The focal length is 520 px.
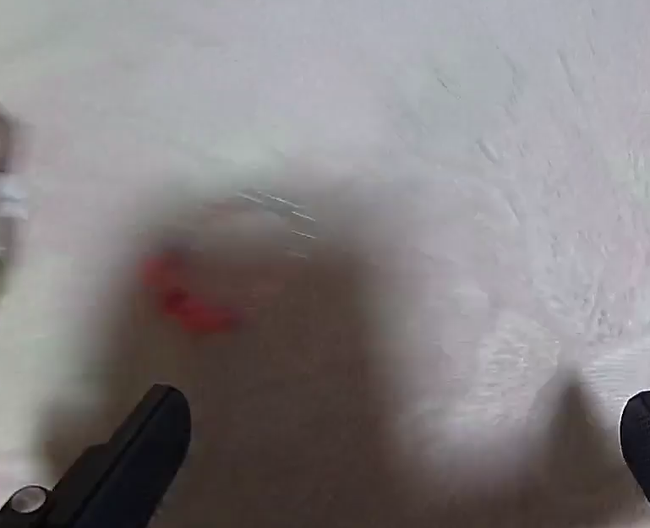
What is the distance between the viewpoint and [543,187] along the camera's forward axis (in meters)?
0.154

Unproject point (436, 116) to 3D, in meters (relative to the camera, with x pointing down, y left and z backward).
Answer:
(-0.053, -0.039, -0.177)

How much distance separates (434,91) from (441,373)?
107 millimetres

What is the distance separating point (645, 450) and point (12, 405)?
17.8 centimetres

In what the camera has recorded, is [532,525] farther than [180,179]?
No

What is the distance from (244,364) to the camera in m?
0.141

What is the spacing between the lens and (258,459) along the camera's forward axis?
0.418 feet

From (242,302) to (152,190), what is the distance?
2.34 inches

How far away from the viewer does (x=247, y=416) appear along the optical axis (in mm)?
134

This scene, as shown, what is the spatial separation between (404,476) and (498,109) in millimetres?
129

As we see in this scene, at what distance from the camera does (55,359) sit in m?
0.150

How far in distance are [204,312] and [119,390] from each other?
0.035 metres

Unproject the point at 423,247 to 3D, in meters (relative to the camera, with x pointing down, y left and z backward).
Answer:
(-0.005, -0.029, -0.151)

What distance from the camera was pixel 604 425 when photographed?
0.380ft

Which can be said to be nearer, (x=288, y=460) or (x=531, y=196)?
(x=288, y=460)

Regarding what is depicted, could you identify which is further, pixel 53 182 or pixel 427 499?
pixel 53 182

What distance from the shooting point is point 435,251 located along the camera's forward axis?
150 millimetres

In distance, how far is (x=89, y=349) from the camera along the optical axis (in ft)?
0.492

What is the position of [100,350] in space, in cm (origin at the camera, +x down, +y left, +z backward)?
(2.7, 7.0, -15.0)

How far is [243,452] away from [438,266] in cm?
7.5

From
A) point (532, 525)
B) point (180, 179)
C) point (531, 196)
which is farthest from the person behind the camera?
point (180, 179)

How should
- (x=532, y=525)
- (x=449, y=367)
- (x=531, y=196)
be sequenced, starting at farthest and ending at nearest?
(x=531, y=196), (x=449, y=367), (x=532, y=525)

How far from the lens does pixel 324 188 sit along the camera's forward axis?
16.7 centimetres
